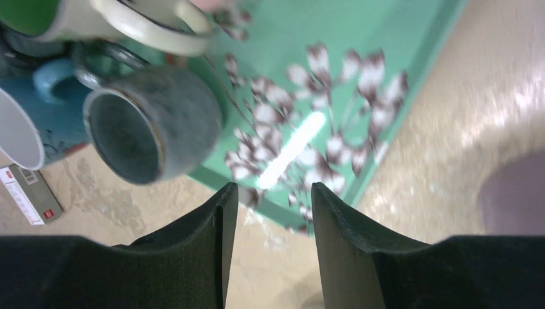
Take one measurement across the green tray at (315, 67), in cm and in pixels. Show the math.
True span ≈ 16.9 cm
Edges: (217, 30), (399, 126)
Span in pixels = √((399 − 217)² + (126 − 30)²) = 206 px
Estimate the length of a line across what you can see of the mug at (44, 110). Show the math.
True span ≈ 8.8 cm
Edges: (44, 64), (44, 165)
Span in pixels = 165 − 64 = 101 px
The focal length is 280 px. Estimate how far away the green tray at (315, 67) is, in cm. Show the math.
Depth = focal length × true span ÷ span in pixels = 280 × 16.9 ÷ 206 = 23.0 cm
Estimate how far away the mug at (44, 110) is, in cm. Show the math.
Depth = focal length × true span ÷ span in pixels = 280 × 8.8 ÷ 101 = 24.4 cm
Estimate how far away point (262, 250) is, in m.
0.336
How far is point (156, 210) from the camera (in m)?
0.389
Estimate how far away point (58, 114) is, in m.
0.239
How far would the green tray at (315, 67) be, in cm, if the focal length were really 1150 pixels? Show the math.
Depth = focal length × true span ÷ span in pixels = 1150 × 16.9 ÷ 206 = 94.3 cm
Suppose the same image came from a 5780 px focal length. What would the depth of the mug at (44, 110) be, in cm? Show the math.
Depth = focal length × true span ÷ span in pixels = 5780 × 8.8 ÷ 101 = 503.6 cm
